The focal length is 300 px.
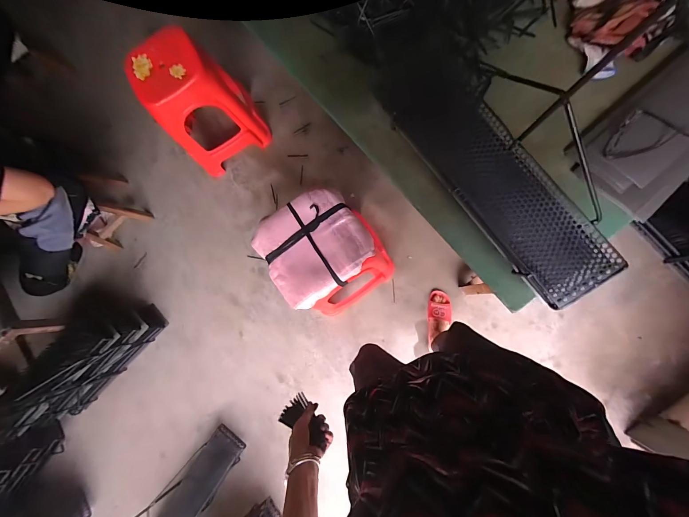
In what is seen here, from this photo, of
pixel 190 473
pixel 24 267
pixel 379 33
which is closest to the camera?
pixel 379 33

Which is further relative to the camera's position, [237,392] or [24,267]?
[237,392]

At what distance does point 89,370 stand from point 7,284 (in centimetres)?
43.3

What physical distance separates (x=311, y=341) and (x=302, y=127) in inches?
41.10

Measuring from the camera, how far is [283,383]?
1.343 metres

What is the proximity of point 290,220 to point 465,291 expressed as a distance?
30.17 inches

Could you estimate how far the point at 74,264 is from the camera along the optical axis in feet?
4.145

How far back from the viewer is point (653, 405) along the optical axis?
1133 mm

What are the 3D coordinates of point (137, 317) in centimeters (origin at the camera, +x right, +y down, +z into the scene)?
(-90.8, 25.8, 131.0)

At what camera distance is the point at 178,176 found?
1.551 meters

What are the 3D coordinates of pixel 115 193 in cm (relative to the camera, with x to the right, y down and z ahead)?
(-115.7, -32.7, 150.8)

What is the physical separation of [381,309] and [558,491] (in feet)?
3.726

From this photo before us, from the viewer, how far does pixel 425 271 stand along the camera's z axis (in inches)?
51.52

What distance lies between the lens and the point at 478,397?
355mm

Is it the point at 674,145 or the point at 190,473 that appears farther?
the point at 190,473

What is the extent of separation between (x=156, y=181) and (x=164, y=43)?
0.689 m

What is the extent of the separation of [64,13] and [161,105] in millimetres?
1029

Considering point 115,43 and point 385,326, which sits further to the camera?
point 115,43

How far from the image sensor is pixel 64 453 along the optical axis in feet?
4.665

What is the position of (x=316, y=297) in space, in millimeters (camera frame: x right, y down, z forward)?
(-86, 120, 908)

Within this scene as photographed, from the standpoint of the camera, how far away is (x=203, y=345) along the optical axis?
1444 millimetres

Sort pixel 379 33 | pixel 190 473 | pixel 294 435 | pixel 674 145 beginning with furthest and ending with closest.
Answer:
pixel 190 473
pixel 379 33
pixel 674 145
pixel 294 435

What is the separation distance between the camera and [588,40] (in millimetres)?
726
